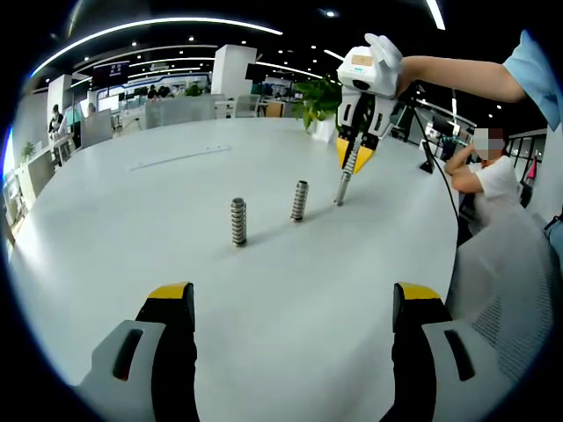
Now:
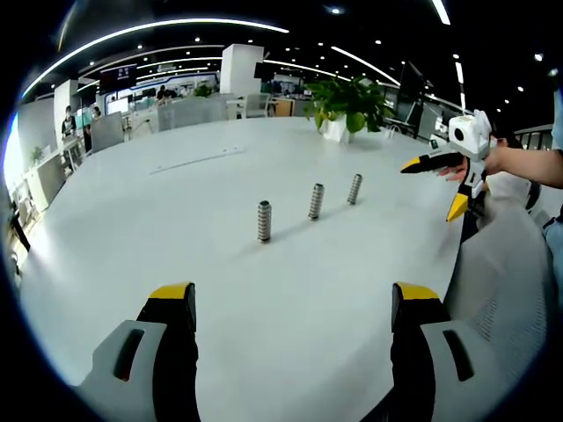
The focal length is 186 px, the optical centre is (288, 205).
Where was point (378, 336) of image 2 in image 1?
[368, 349]
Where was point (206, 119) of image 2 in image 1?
[194, 118]
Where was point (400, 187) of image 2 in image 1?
[390, 188]
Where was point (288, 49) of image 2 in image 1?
[280, 52]
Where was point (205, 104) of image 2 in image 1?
[194, 103]
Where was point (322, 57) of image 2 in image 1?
[314, 60]
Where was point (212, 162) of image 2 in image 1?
[195, 159]
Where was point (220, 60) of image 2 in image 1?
[212, 60]
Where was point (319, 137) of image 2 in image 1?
[307, 137]
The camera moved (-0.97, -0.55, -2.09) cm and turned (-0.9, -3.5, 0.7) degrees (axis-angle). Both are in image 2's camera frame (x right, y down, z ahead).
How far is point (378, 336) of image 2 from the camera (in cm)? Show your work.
Match in image 1: (368, 349)
Lens distortion: too large to triangulate
Estimated depth ≈ 13.4 cm
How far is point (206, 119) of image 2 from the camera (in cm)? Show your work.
Match in image 1: (194, 118)
Lens distortion: too large to triangulate
Estimated depth ≈ 96.7 cm
